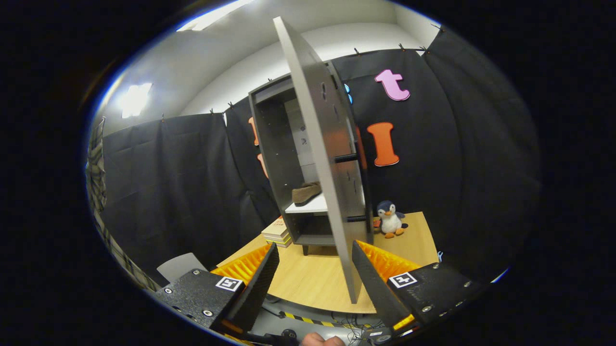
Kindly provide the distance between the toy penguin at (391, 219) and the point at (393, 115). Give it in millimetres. The distance is about 654 mm.
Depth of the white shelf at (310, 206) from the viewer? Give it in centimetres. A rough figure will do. 62 cm, roughly.
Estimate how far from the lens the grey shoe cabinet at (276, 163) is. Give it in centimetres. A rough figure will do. Somewhere near 66 cm.
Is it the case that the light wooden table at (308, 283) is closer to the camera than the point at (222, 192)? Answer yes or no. Yes
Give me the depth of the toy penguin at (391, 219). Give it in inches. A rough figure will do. The depth is 26 in.
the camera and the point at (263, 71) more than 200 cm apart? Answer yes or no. No
